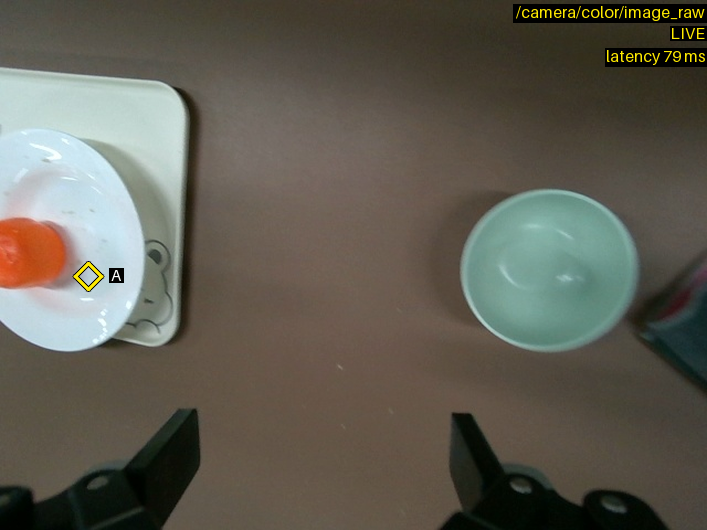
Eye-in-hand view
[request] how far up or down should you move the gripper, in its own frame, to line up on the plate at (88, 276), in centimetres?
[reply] Up: 1.3 cm.
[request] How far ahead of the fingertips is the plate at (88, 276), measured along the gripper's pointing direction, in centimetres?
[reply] 31.0 cm.
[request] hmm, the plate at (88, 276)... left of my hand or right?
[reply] Left.
